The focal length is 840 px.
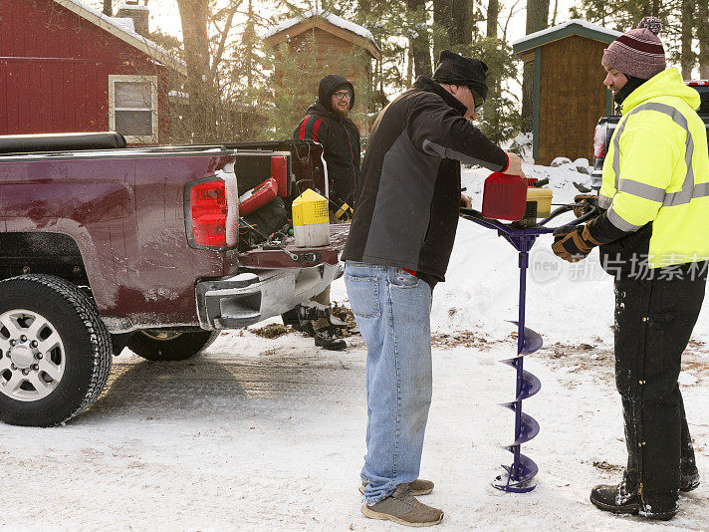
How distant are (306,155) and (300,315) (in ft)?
4.30

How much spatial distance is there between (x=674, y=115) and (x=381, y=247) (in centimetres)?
131

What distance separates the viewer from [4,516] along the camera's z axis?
372 centimetres

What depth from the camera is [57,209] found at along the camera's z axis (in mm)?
4953

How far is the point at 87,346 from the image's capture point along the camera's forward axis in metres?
4.93

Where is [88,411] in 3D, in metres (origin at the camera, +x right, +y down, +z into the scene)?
(-1.73, 0.95, 5.47)

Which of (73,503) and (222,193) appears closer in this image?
(73,503)

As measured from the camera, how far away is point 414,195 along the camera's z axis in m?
3.52

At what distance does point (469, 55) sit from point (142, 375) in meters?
11.5

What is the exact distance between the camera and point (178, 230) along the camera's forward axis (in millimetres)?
4863

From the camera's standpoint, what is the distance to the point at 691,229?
11.6 feet

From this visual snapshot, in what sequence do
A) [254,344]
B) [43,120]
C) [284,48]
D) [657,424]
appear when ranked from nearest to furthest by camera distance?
[657,424] → [254,344] → [284,48] → [43,120]

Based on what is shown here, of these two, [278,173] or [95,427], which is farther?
[278,173]

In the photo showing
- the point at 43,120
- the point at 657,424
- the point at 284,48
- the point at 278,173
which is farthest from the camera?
the point at 43,120

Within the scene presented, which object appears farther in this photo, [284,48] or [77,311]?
[284,48]

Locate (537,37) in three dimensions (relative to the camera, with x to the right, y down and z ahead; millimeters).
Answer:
(3979, -4977, 18328)

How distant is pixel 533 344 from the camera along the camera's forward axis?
4176mm

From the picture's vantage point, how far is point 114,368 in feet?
21.7

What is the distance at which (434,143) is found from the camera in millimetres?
3375

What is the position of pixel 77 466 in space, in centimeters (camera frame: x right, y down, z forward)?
(-145, 105, 439)

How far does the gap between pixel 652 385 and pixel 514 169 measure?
1.10 meters

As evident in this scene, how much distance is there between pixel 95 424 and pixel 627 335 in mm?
3227

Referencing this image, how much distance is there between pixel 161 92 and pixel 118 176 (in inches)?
531
